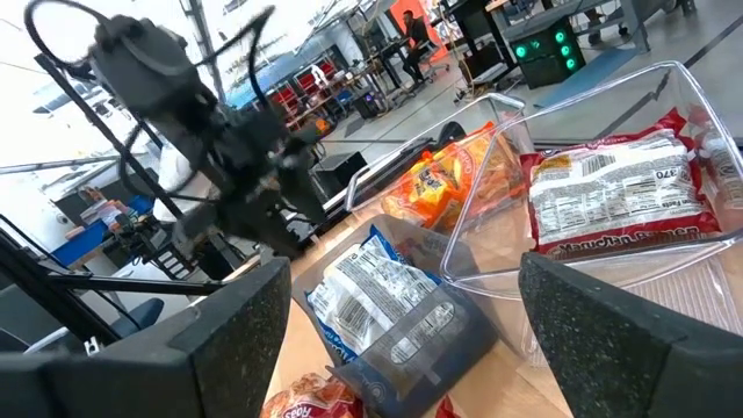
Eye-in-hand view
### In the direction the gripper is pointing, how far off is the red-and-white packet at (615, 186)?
Around 18.1 centimeters.

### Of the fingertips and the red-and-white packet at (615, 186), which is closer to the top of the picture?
The red-and-white packet at (615, 186).

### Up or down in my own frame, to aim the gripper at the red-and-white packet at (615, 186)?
Down.

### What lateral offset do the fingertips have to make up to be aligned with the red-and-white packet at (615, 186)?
Right by 17.9 centimeters.

